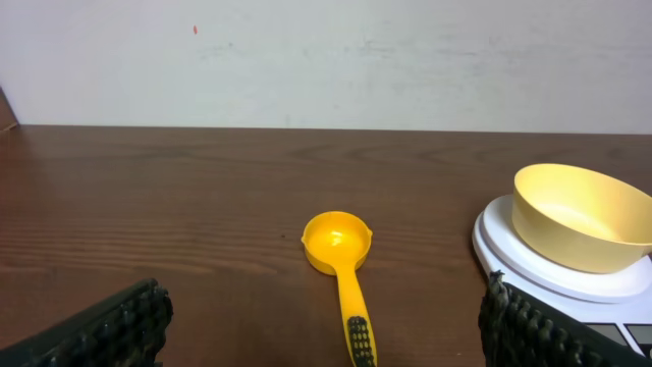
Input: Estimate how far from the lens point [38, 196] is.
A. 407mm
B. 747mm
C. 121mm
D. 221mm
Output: A
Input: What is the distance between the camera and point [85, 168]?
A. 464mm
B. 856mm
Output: A
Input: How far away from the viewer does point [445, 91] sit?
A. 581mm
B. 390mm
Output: A
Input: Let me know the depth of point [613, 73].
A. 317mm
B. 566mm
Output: B
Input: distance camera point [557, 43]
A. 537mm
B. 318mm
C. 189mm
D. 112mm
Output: A
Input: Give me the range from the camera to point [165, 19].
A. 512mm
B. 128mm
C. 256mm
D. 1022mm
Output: A
